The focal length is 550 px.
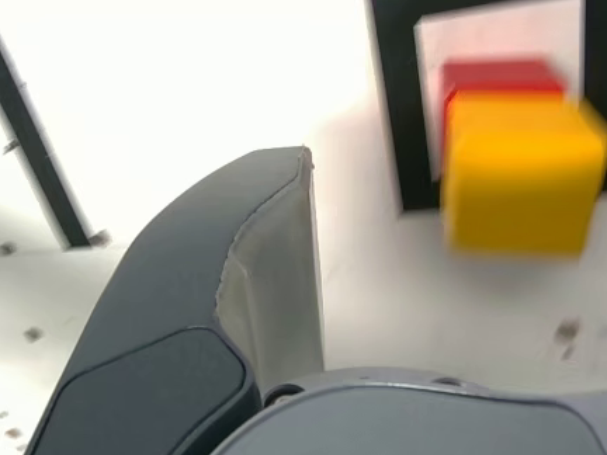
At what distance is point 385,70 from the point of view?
0.742 feet

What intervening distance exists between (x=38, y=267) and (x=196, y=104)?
153mm

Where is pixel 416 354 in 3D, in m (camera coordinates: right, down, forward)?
(0.062, 0.070, 0.304)

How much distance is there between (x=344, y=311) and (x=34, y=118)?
18.7cm

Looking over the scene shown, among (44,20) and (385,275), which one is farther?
(385,275)

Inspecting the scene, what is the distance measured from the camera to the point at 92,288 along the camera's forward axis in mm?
325

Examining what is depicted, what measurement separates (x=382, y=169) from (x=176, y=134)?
9.9 centimetres

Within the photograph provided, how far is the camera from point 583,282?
26.2 centimetres

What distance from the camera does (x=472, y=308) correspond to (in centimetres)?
28.1

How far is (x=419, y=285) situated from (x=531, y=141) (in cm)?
13.8

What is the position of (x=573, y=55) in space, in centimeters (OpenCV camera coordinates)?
(10.5, -6.7, 20.9)

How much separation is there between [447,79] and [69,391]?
0.170m

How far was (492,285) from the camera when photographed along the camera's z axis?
10.70 inches

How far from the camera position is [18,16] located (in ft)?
0.797

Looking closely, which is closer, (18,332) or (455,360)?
(455,360)

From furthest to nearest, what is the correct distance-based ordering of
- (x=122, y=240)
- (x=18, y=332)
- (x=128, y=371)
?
1. (x=18, y=332)
2. (x=122, y=240)
3. (x=128, y=371)

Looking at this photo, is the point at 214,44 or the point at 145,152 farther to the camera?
the point at 145,152

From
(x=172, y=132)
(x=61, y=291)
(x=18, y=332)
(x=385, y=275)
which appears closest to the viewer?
(x=172, y=132)

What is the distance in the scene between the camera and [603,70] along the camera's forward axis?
8.28 inches

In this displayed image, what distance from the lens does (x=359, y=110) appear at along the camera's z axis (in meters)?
0.237

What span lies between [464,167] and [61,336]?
0.293 m

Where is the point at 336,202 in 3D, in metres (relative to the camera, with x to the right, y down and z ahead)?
(0.016, -0.012, 0.263)

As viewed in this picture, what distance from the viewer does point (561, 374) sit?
29.3cm
